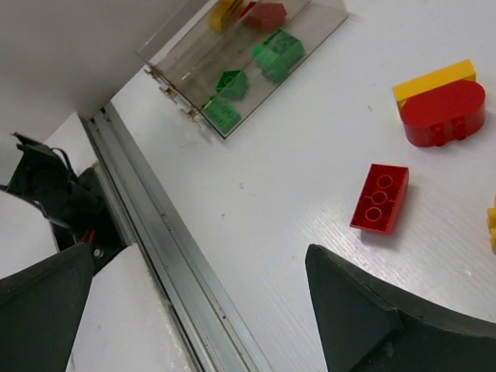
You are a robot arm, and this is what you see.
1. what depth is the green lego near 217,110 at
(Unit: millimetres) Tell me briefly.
Looks like 459 millimetres.
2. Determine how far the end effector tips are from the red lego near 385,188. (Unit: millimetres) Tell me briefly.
roughly 233 millimetres
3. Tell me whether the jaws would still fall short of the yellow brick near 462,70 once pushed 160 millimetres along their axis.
yes
